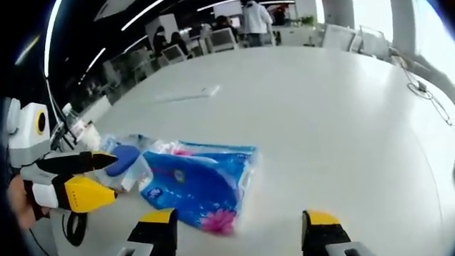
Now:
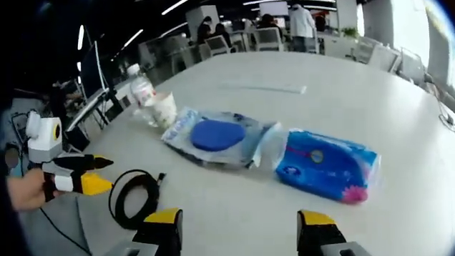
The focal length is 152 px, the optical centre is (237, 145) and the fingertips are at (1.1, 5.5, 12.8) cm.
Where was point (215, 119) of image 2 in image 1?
[124, 144]
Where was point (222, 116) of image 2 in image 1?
[130, 139]
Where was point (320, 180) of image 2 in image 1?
[182, 202]
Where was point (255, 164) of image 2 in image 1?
[126, 188]
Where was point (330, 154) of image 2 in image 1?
[190, 171]
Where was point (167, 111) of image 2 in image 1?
[91, 142]
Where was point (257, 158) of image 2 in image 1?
[128, 182]
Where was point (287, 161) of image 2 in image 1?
[156, 182]
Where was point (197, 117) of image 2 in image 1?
[114, 143]
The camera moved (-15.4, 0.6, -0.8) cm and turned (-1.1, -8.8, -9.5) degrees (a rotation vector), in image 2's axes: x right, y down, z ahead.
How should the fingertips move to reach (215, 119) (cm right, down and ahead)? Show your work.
Same point in image 1: (124, 144)
Lens distortion: too large to triangulate
Depth by eye ≈ 31.1 cm
Right of the camera = (x − centre x) × depth / focal length = (215 − 237) × 31.1 / 152 = -4.5 cm
Down from the camera = (y − centre y) × depth / focal length = (119 − 145) × 31.1 / 152 = -5.3 cm
From the fingertips = (right, down, depth) − fingertips = (-4.5, -5.3, 31.1) − (1.1, 5.5, 12.8) = (-5.6, -10.8, 18.3) cm
Is that point where the fingertips would close? no
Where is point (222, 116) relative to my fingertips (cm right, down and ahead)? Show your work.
Same point in image 1: (130, 139)
Lens distortion: too large to triangulate
Depth by eye ≈ 31.5 cm
Right of the camera ≈ -3.1 cm
Down from the camera ≈ -6.2 cm
From the fingertips = (right, down, depth) − fingertips = (-3.1, -6.2, 31.5) − (1.1, 5.5, 12.8) = (-4.2, -11.7, 18.7) cm
Is that point where the fingertips would close? no
